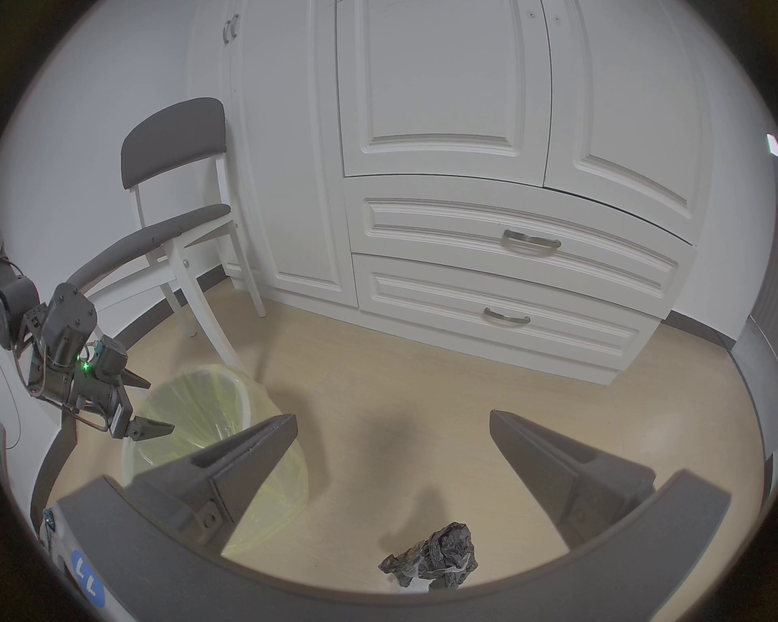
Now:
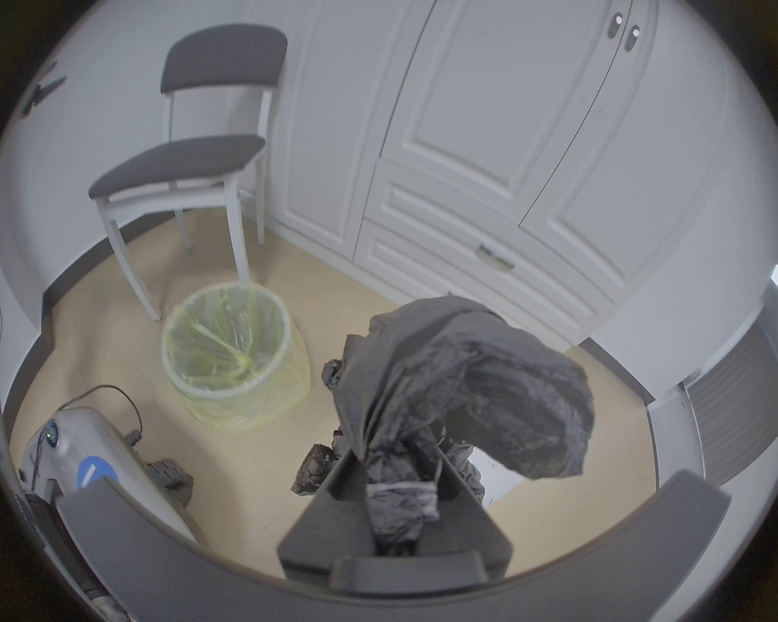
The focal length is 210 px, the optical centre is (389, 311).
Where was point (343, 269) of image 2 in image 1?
[353, 321]
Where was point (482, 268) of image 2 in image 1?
[518, 261]
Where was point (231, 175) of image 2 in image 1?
[170, 244]
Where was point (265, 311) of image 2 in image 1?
[234, 398]
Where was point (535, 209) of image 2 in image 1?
[553, 156]
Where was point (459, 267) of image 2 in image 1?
[487, 272]
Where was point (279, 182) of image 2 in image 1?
[262, 246]
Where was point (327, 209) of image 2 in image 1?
[313, 258]
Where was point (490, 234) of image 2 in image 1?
[510, 212]
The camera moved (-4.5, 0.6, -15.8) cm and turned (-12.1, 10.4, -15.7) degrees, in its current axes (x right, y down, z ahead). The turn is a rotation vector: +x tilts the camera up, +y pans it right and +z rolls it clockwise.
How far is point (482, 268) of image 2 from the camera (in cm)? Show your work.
Match in image 1: (518, 261)
Lens distortion: too large to triangulate
Depth by eye ~ 55.1 cm
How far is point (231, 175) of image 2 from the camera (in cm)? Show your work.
Match in image 1: (170, 244)
Lens distortion: too large to triangulate
Depth by eye ~ 29.0 cm
